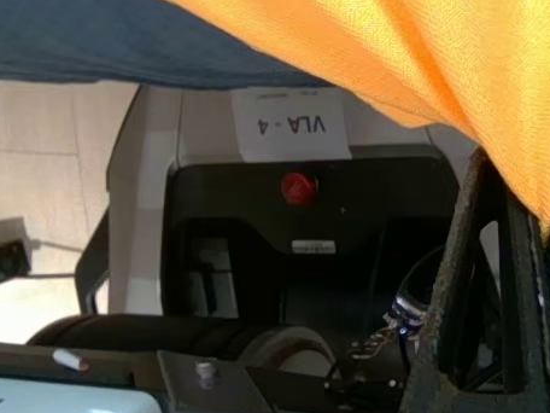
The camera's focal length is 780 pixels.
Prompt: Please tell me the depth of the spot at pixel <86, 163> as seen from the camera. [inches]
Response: 45.3 in

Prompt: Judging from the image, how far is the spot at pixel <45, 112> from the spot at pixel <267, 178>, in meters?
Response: 0.590 m

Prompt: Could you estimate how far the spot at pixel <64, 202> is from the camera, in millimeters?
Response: 1200 mm

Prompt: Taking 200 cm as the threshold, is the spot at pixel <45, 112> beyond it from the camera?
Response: no

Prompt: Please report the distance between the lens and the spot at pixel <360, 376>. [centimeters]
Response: 34.7 cm

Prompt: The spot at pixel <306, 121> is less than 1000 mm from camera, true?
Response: yes

